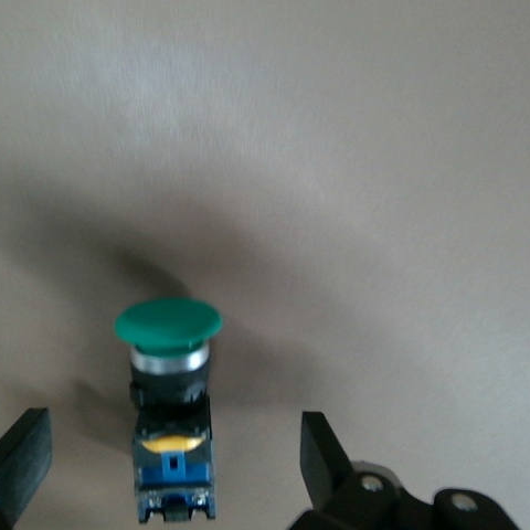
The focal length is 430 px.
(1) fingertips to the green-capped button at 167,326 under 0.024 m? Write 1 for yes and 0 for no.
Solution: 0
